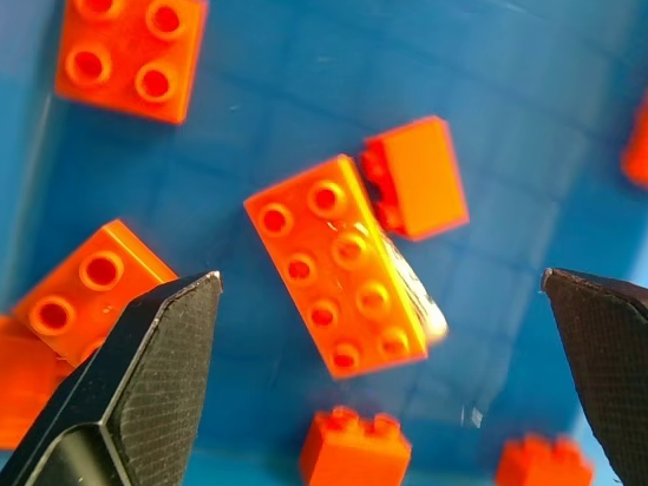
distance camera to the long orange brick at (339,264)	13 centimetres
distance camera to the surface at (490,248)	16 centimetres
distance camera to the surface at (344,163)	12 centimetres
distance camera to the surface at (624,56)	16 centimetres
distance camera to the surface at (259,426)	15 centimetres
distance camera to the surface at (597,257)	18 centimetres
